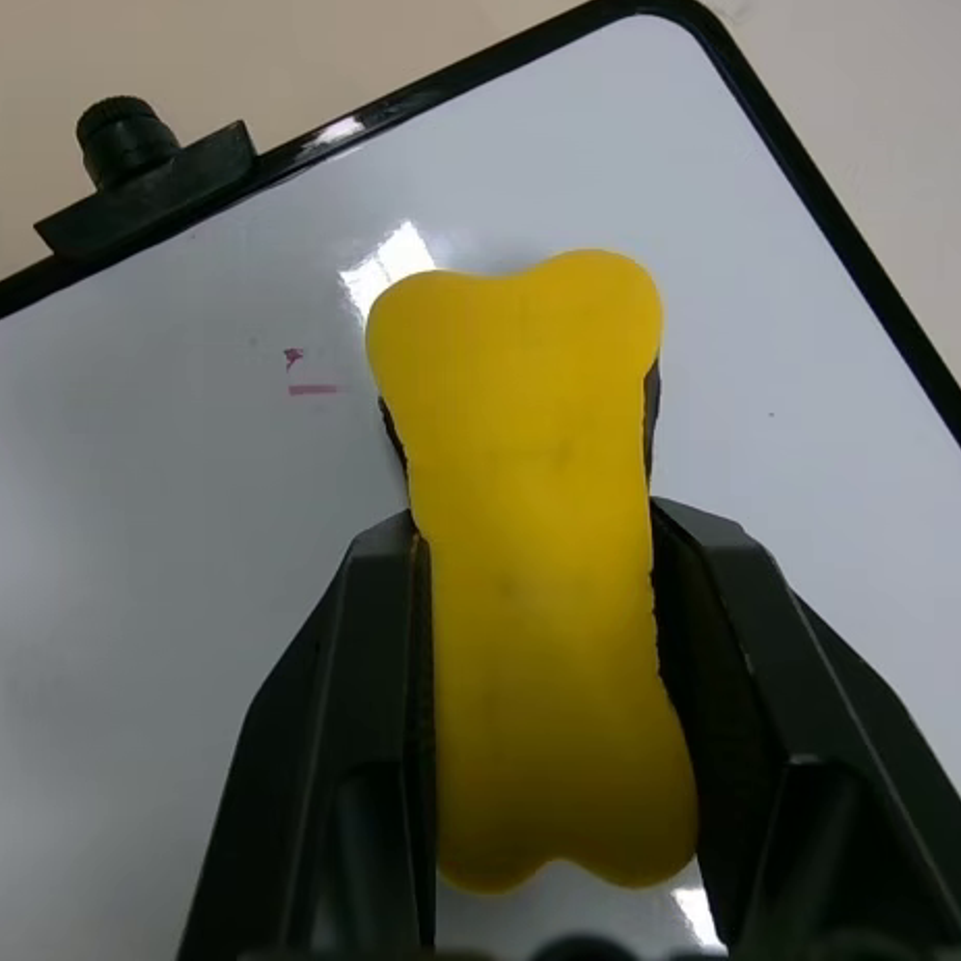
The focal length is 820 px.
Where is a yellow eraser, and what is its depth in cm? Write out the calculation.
Position in the image: (534, 588)
Edge pixels: (510, 275), (553, 863)
Size in the image = sqrt((553 - 510)^2 + (863 - 275)^2) = 590 px
Real size ≈ 6.2 cm
Distance from the camera = focal length * real size / size in the image = 820 * 6.2 / 590 = 8.6 cm
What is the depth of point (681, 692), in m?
0.08
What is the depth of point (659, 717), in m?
0.08
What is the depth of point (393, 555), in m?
0.08
